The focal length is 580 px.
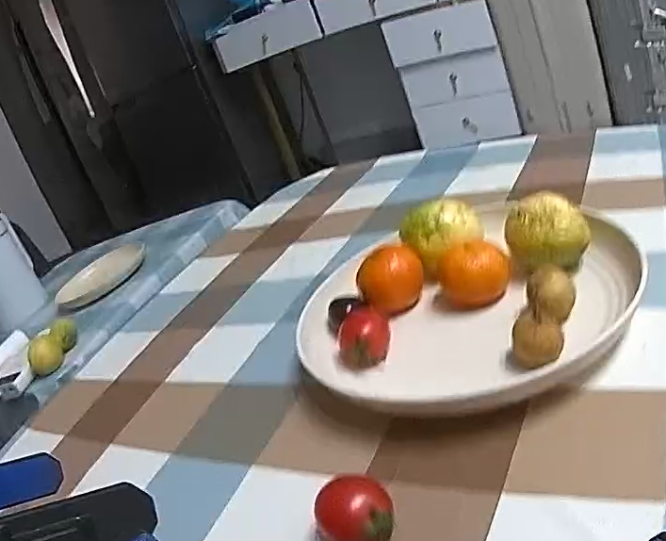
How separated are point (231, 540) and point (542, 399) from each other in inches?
6.21

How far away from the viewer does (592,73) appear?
5.236 ft

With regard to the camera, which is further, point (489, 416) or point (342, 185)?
point (342, 185)

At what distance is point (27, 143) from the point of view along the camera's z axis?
8.932 feet

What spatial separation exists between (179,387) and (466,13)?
5.377 feet

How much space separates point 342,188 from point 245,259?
159mm

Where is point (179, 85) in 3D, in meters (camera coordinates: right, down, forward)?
(-0.606, -0.738, 2.137)

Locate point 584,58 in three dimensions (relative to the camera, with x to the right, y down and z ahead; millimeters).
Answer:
(740, -683, 1581)

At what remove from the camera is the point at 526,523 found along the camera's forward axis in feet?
0.628

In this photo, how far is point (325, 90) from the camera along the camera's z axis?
2446 mm

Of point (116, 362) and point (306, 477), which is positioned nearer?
point (306, 477)

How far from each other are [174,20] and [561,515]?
2.207 m

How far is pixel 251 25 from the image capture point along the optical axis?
75.50 inches

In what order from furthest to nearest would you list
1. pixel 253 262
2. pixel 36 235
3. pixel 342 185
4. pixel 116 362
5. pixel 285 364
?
pixel 36 235, pixel 342 185, pixel 253 262, pixel 116 362, pixel 285 364

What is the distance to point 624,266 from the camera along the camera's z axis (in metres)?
0.293

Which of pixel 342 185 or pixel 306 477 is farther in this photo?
pixel 342 185

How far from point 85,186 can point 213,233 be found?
1969 mm

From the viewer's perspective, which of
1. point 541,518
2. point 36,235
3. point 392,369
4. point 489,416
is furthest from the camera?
point 36,235

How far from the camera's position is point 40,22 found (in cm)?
231.2

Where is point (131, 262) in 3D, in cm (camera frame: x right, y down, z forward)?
(-36.5, -2.5, 100.6)

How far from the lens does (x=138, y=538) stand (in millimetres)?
97

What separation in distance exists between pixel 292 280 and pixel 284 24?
165.3 centimetres

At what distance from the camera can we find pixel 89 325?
33.76 inches
